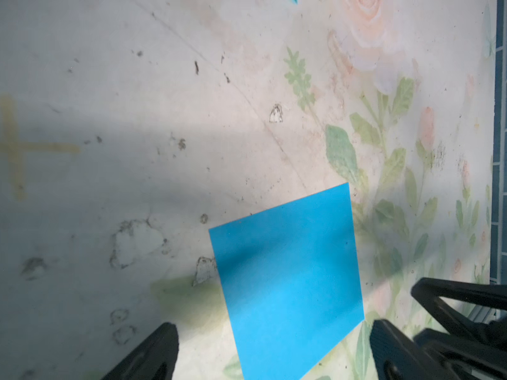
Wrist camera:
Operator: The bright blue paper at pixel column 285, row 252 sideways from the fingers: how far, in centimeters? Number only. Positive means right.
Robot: +0.7
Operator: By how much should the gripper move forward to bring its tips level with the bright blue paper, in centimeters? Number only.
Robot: 5.0
